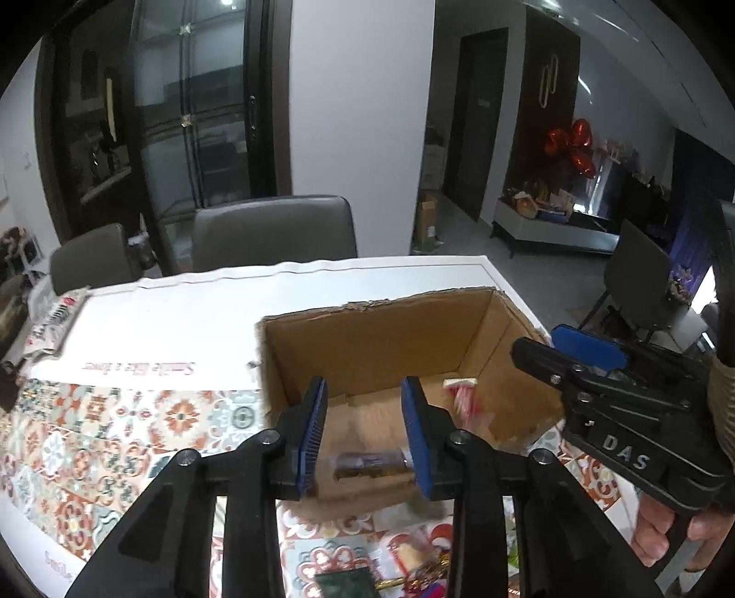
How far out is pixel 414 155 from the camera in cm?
113.1

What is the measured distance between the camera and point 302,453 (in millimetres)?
78

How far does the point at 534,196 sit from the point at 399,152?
159.8 centimetres

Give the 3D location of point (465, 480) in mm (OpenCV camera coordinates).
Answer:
(28, 45, 64)

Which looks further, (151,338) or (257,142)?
(257,142)

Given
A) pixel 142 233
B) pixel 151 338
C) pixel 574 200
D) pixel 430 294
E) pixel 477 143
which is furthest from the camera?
pixel 477 143

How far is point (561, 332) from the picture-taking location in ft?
0.51

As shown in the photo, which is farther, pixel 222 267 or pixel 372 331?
pixel 222 267

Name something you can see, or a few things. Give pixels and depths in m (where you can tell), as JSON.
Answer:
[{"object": "patterned tablecloth", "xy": [115, 428]}, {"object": "blurred dark snack pack", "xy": [370, 465], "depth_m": 0.252}, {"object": "open cardboard box", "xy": [381, 331], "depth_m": 0.260}, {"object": "printed bag", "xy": [55, 322]}]

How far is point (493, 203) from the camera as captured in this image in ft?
7.40

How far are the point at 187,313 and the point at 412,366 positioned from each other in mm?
392

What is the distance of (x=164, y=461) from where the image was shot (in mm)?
241

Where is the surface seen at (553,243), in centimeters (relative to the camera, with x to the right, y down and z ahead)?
(164.6, -60.8, 201.0)

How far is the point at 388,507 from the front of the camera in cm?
23.5

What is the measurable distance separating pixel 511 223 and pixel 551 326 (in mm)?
950

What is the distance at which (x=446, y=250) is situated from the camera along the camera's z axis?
6.797 ft

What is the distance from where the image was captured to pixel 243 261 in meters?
0.56

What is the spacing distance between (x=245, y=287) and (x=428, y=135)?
3397 mm
